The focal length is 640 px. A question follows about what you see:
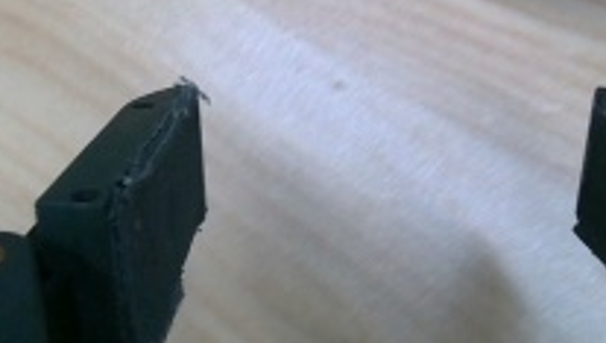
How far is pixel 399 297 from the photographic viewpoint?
11.9cm

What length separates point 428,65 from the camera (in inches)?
5.39

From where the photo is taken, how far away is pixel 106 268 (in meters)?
0.070

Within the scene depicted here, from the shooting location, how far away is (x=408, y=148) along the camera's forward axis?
5.12 inches

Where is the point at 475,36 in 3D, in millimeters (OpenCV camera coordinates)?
(39, -30, 140)

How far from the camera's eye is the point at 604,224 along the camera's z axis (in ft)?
0.300

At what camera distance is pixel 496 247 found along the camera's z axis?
122mm

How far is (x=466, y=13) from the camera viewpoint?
5.60 inches

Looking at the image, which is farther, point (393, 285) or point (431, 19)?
point (431, 19)

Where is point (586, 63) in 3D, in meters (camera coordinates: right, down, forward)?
(0.064, -0.024, 0.137)

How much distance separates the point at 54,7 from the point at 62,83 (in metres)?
0.020

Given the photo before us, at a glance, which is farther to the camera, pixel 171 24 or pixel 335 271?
pixel 171 24

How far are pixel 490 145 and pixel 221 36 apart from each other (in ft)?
0.205

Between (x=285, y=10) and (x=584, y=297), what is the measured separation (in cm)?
8.6

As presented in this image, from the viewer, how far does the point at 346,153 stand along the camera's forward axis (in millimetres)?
129

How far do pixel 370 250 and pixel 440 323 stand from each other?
1.8 cm

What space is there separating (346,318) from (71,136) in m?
0.065

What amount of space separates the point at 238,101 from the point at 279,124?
1.0 cm

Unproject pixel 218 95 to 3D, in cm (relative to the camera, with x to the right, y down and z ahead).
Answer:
(-1.8, -1.6, 13.4)

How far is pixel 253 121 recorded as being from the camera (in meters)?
0.132

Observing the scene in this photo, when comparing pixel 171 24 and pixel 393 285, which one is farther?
pixel 171 24
